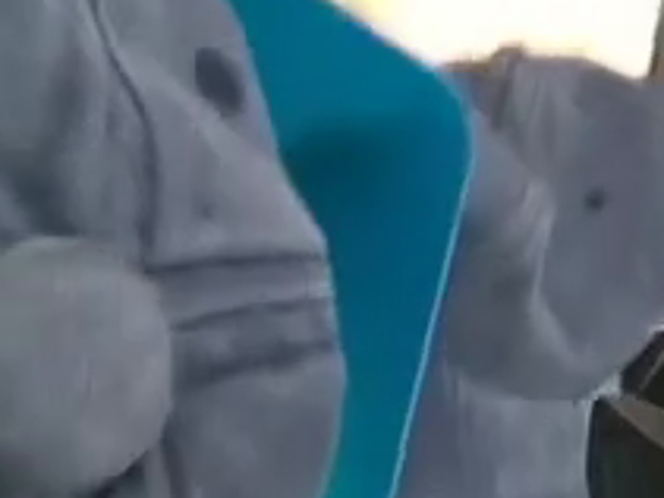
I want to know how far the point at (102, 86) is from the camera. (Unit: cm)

8.6 cm

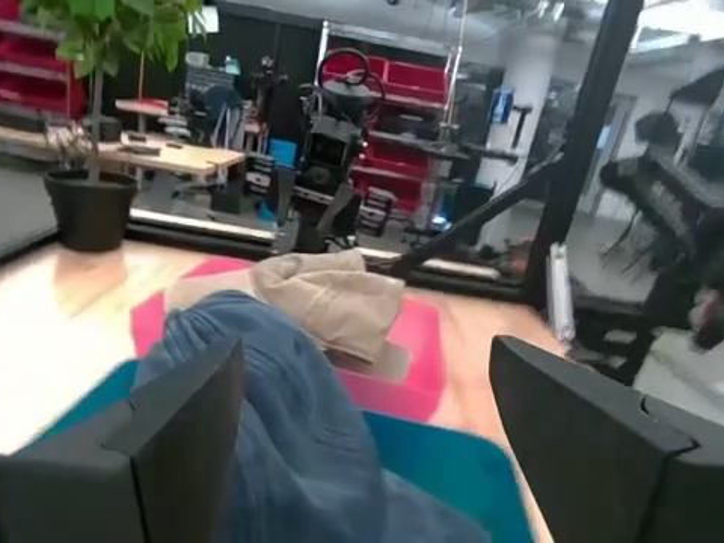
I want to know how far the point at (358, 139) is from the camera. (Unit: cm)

57.9 cm

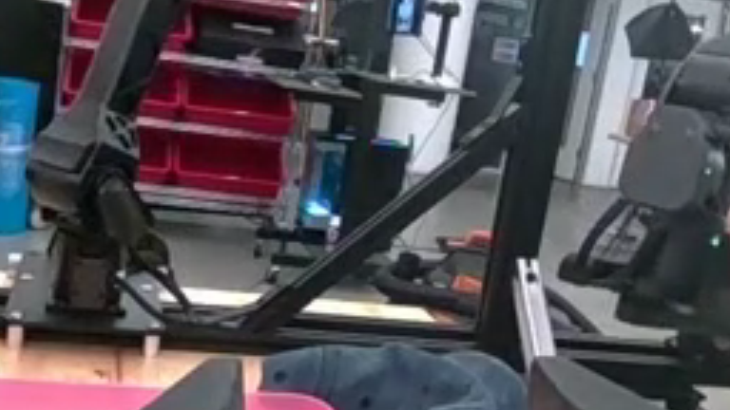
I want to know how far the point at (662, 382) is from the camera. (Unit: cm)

90.0 cm

